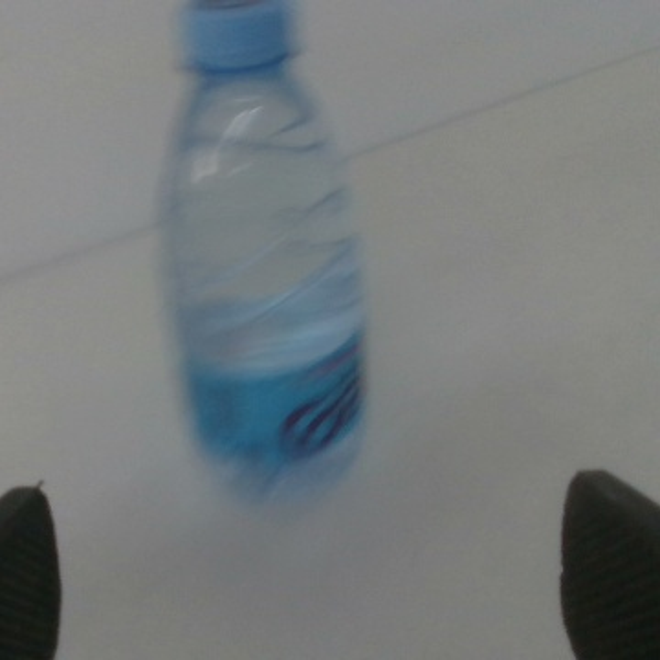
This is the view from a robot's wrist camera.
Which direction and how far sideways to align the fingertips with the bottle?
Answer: 9mm to the left, approximately.
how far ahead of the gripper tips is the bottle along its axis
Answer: The bottle is 148mm ahead.
